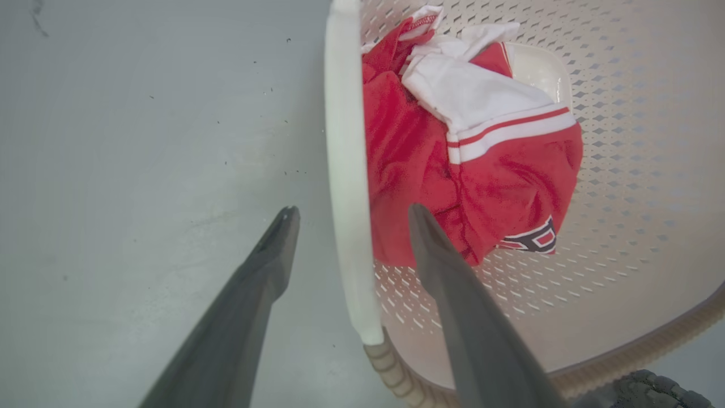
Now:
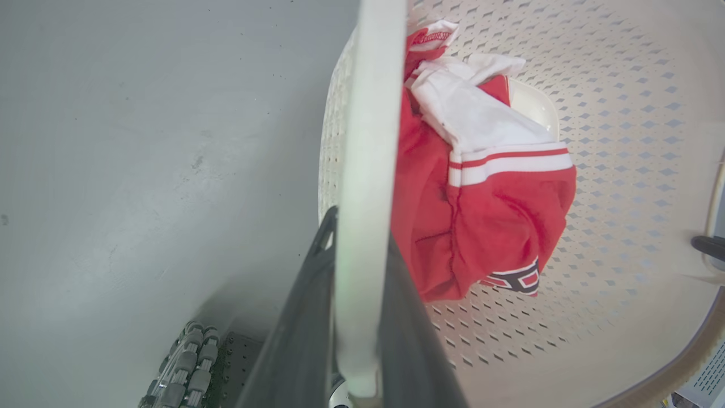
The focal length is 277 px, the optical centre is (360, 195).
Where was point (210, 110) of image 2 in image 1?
[198, 252]
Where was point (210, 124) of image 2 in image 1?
[205, 272]
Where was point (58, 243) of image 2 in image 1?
out of view
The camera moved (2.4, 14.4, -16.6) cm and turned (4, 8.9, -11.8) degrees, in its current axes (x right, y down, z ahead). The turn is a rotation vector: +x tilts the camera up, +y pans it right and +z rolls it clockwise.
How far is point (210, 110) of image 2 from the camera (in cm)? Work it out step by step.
In image 1: (198, 252)
Lens distortion: small
Corrected for the turn = (198, 252) rotated by (-4, -8.9, 11.8) degrees = (119, 236)
Disparity in y = 236 - 110 = 126 px
Pixels from centre = 236 - 195 = 41 px
Depth = (focal length * move down - pixels from centre * move ahead) / disparity = (277 * 14.4 - 41 * (-16.6)) / 126 = (3988.8 - (-680.6)) / 126 = 4669.4 / 126 = 37.1 cm
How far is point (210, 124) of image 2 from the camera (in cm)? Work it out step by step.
In image 1: (205, 272)
Lens distortion: small
Corrected for the turn = (205, 272) rotated by (-4, -8.9, 11.8) degrees = (122, 260)
Disparity in y = 260 - 124 = 136 px
Pixels from centre = 260 - 195 = 65 px
Depth = (focal length * move down - pixels from centre * move ahead) / disparity = (277 * 14.4 - 65 * (-16.6)) / 136 = (3988.8 - (-1079)) / 136 = 5067.8 / 136 = 37.3 cm
